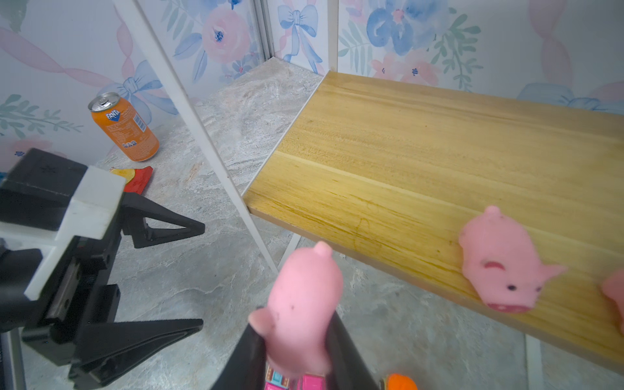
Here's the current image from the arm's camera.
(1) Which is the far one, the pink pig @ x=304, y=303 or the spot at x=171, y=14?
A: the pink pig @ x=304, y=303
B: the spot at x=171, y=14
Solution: B
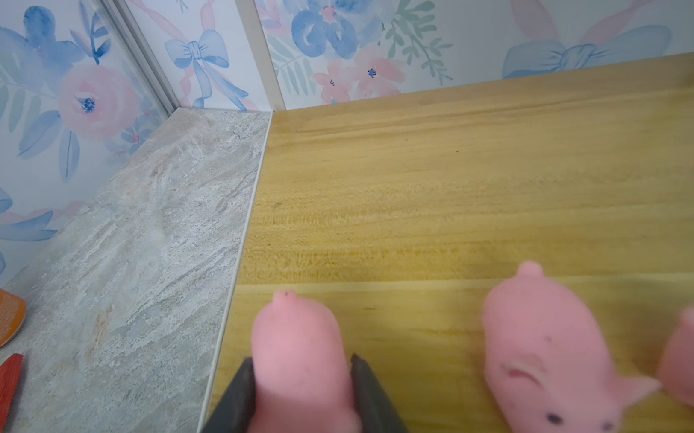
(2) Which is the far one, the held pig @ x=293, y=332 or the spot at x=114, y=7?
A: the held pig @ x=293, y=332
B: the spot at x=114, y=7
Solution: B
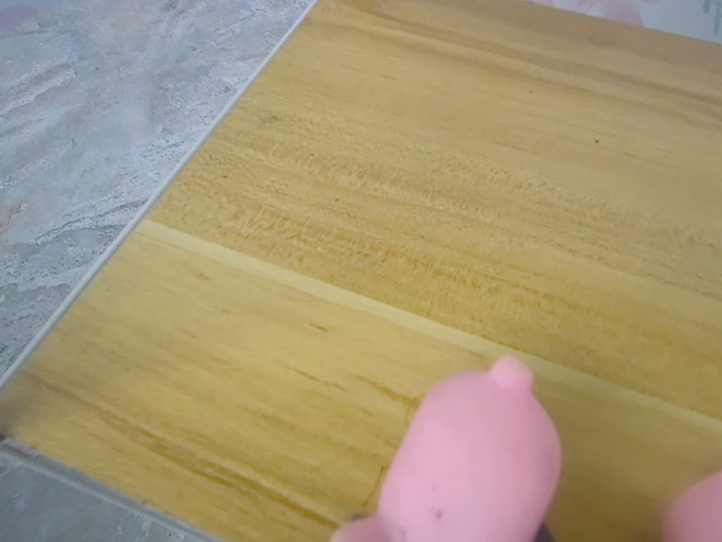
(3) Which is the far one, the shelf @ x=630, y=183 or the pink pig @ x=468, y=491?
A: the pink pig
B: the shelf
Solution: B
